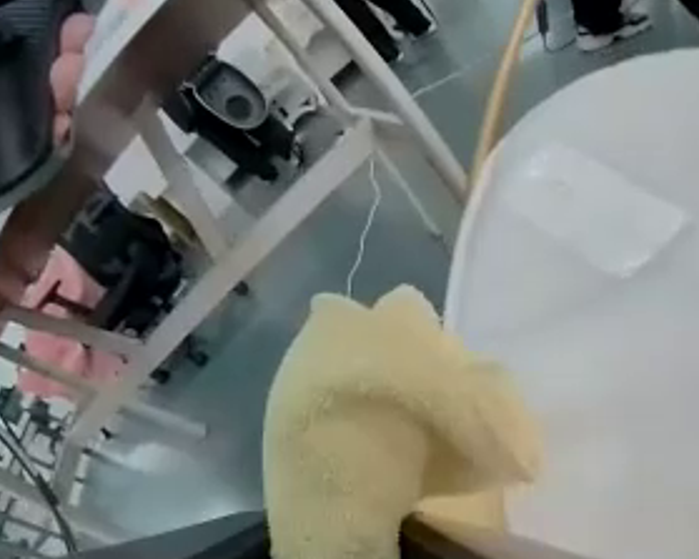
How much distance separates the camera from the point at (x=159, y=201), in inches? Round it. Somewhere near 113 inches.
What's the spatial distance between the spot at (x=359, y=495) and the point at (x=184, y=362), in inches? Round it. Approximately 70 inches.
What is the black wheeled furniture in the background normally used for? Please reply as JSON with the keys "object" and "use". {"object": "office chair", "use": "sitting at a desk or table"}
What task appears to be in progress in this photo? The gripper appears to be holding or moving a soft yellow item beside a white surface.
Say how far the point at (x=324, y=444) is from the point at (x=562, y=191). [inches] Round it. Looks like 9 inches.
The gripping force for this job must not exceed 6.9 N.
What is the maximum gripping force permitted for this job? 6.9 N
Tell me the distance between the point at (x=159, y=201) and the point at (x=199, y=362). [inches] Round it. Roughly 76 inches.
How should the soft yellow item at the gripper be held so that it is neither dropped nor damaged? Gently but securely
